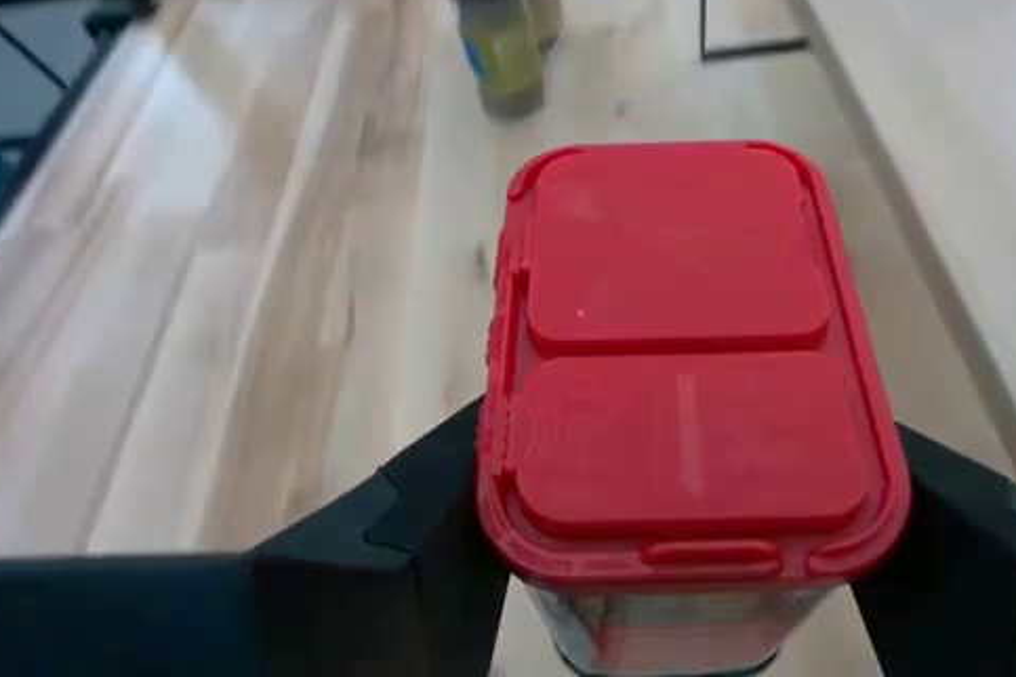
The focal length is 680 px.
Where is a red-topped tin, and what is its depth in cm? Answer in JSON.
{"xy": [695, 467], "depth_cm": 7.3}
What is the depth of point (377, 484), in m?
0.072
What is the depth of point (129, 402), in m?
0.338
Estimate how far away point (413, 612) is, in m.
0.059
